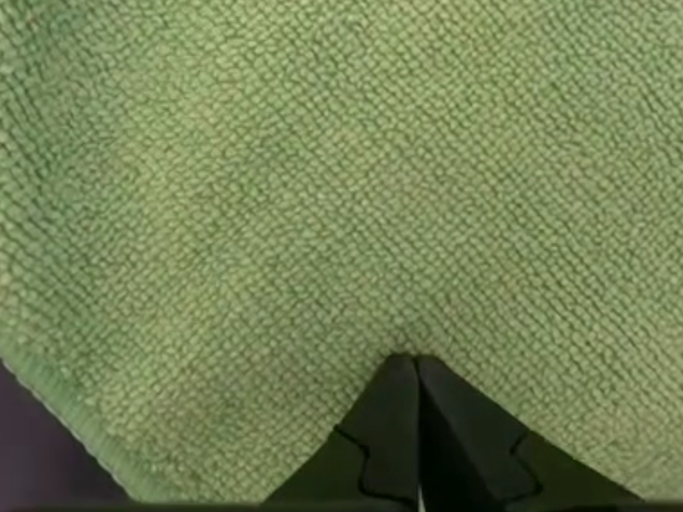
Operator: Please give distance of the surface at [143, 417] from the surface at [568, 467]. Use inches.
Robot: 3.2 in.
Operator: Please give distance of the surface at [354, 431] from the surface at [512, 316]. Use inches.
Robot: 2.2 in.
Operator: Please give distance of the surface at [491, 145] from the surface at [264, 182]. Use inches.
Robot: 1.8 in.
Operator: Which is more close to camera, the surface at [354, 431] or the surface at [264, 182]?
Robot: The surface at [354, 431].
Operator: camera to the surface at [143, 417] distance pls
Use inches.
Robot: 4.5 in.
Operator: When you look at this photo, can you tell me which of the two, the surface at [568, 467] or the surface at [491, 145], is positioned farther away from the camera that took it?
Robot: The surface at [491, 145].
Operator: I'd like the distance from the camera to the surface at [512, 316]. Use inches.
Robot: 4.6 in.
